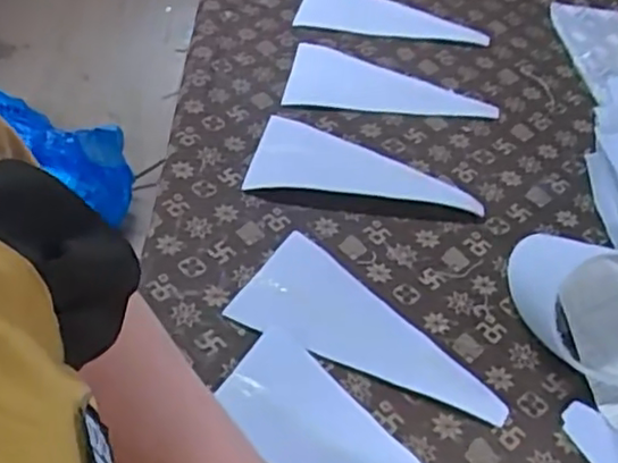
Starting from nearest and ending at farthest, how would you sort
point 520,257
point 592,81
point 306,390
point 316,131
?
point 306,390
point 520,257
point 316,131
point 592,81

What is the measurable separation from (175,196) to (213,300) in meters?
0.122

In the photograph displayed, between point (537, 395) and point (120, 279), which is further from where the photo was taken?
point (537, 395)

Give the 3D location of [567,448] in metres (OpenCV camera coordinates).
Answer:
(0.195, 0.165, 0.556)

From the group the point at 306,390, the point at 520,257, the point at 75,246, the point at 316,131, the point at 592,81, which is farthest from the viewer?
the point at 592,81

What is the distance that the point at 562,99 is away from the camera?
80.9 centimetres

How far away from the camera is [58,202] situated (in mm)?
247

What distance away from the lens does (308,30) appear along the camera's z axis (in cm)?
85.2

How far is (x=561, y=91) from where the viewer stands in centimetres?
82.3

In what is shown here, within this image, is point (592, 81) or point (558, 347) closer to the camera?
point (558, 347)

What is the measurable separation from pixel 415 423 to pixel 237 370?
0.141 meters

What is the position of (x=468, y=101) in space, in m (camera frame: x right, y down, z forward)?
(0.173, -0.141, 0.793)

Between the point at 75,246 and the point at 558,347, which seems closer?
the point at 75,246

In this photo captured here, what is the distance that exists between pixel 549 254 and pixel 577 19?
1.358 ft

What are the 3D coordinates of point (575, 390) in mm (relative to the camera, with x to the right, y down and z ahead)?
(211, 127, 583)

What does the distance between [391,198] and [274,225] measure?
0.116m

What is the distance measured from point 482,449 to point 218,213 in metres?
0.302

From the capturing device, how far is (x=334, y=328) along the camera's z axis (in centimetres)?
59.3

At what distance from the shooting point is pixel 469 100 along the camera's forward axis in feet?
2.608

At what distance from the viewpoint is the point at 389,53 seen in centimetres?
83.7

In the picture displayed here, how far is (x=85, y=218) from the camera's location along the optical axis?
0.255m

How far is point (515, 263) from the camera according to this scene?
638 mm

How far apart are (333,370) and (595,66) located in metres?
0.507
